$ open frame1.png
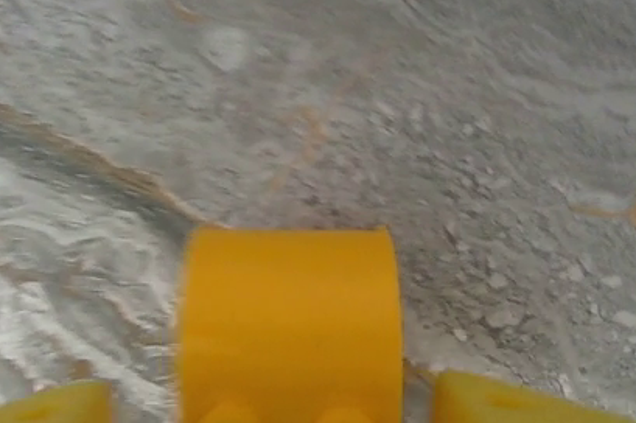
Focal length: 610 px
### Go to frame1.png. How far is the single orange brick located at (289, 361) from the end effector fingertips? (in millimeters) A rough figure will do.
12

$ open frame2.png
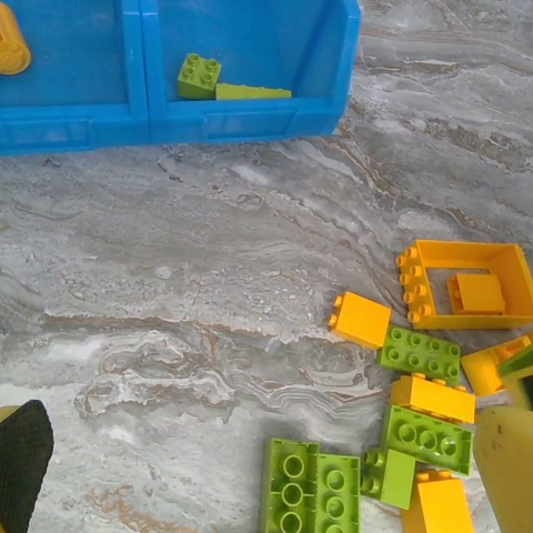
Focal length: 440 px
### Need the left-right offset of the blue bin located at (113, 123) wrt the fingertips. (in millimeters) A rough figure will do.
101 left

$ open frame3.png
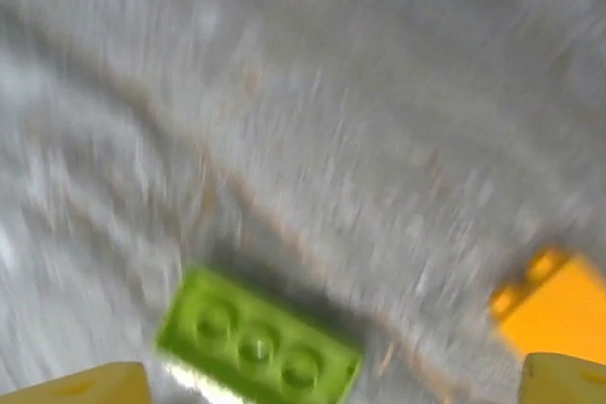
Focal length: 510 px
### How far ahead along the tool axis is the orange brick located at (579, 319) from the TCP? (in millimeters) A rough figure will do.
45

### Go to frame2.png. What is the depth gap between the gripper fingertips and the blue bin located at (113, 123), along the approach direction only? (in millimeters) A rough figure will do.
249

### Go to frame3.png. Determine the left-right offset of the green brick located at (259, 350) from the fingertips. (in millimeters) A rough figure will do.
24 left

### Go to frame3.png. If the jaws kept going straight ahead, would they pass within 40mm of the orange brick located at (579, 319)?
no

